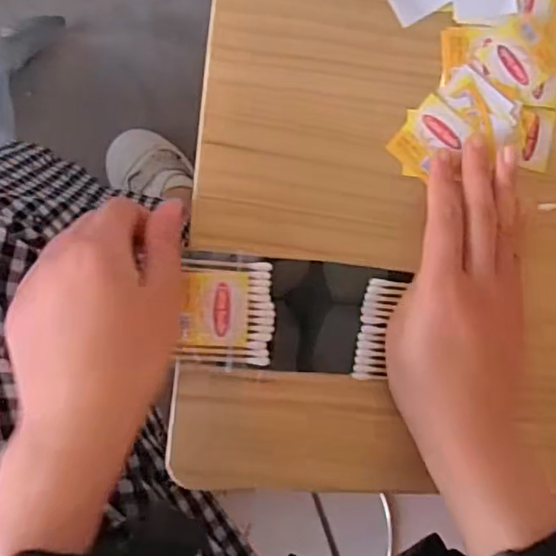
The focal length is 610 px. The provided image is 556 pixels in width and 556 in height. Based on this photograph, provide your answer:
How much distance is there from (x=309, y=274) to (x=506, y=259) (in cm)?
10.9

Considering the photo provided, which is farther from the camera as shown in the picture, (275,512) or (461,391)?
(275,512)

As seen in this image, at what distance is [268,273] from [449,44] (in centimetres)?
17.3

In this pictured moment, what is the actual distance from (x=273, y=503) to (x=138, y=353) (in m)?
0.688

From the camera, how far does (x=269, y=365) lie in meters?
0.345

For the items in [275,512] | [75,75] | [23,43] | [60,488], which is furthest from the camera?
[275,512]

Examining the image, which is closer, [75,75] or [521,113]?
[521,113]

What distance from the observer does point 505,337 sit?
32.6 centimetres

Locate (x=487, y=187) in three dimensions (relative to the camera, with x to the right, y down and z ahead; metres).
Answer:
(0.115, -0.050, 0.323)

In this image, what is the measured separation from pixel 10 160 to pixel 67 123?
0.950 ft

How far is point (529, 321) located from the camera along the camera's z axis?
1.180ft

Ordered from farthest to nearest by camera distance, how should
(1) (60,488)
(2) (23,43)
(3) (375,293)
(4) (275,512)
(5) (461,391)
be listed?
(4) (275,512) → (2) (23,43) → (3) (375,293) → (5) (461,391) → (1) (60,488)

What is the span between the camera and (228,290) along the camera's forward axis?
0.335 m

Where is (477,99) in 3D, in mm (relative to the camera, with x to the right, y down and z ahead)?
(119, -105, 342)

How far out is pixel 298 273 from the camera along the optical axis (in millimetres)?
346

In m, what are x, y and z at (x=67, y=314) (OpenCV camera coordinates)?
(-0.094, 0.015, 0.284)

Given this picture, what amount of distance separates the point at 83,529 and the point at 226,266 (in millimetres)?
135

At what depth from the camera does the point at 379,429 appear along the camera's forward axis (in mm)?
358

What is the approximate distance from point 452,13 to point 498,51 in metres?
0.036

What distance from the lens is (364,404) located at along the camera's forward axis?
1.184 feet

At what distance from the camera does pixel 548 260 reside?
35.4 centimetres

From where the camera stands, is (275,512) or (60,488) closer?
(60,488)

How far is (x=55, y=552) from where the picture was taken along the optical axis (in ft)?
0.867
